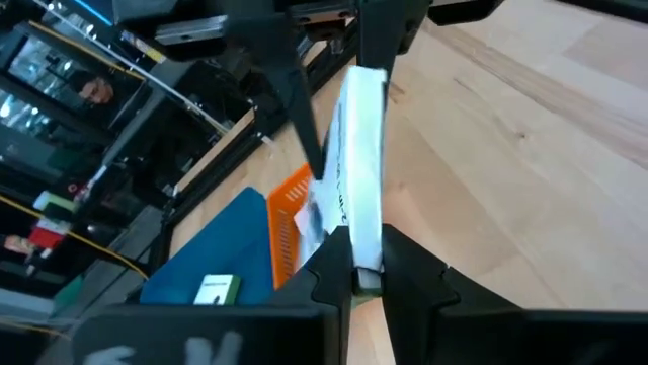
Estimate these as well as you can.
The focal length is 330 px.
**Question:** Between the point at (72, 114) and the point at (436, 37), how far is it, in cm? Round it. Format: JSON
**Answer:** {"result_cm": 97}

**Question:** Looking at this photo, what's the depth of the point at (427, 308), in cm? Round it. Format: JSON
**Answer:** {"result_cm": 6}

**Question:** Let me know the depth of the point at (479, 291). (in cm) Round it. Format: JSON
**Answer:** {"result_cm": 6}

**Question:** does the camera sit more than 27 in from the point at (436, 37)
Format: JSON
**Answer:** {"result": false}

